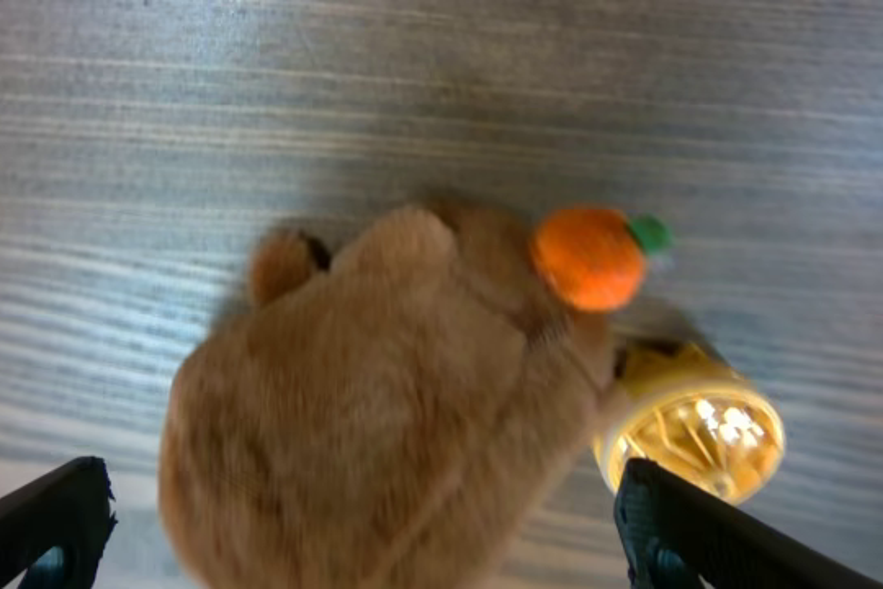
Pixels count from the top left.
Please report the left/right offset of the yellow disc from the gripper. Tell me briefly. About 9.6 centimeters to the right, I think.
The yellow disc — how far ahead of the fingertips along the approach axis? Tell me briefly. Looks like 4.7 centimeters.
